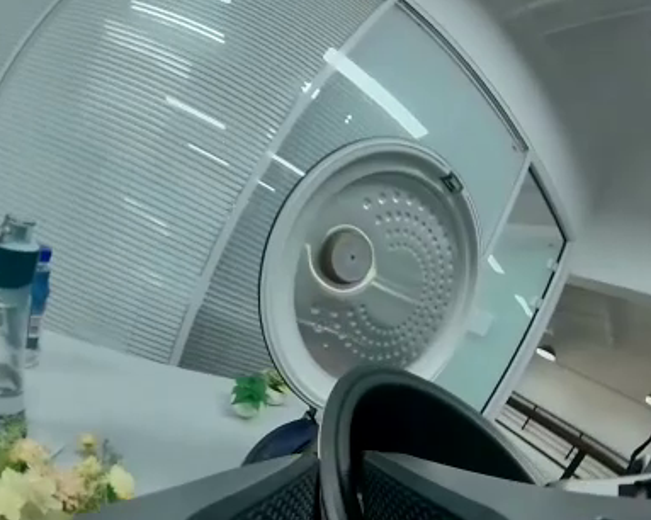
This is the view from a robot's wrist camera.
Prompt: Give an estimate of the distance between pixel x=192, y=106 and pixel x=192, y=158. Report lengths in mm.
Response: 179 millimetres

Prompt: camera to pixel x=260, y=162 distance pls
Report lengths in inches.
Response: 33.7 inches

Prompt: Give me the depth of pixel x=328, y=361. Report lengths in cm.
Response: 21.4 centimetres

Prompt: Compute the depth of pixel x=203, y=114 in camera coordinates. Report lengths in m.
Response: 0.782 metres

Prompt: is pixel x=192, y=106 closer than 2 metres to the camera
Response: yes

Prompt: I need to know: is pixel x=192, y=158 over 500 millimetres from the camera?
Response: yes

